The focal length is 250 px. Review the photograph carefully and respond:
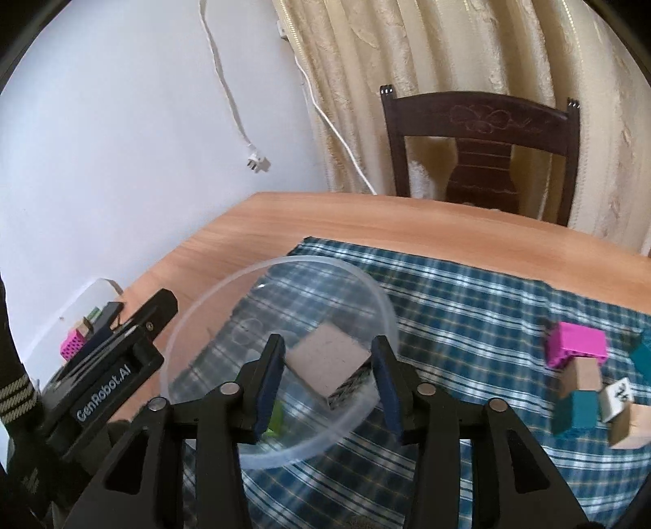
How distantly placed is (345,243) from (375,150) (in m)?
0.499

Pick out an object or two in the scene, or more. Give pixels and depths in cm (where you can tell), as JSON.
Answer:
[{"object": "dark chair", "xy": [480, 154], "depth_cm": 35.3}, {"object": "green cube", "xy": [276, 417]}, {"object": "grey flat-topped block", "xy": [325, 359], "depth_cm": 10.4}, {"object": "bowl", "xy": [195, 321], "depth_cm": 25.0}]

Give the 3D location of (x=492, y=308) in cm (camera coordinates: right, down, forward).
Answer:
(16.0, 3.1, 20.3)

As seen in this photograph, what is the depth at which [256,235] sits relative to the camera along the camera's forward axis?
1.417ft

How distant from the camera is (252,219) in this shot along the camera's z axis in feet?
1.643

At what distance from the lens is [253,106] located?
57.1 cm

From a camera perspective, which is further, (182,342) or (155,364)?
(182,342)

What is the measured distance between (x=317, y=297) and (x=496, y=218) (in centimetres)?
30.4

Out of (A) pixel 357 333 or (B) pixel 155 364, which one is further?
(A) pixel 357 333

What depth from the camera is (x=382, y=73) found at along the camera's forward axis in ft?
1.588

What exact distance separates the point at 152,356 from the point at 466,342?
0.717ft

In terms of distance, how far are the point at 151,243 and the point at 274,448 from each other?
1.736 feet

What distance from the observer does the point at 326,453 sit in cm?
14.2

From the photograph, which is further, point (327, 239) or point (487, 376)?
point (327, 239)

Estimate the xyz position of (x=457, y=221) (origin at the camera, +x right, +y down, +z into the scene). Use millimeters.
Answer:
(196, -81, 334)

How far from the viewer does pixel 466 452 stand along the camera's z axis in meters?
0.118

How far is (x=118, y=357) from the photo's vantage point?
6.9 centimetres

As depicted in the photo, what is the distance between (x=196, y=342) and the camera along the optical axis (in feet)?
0.808
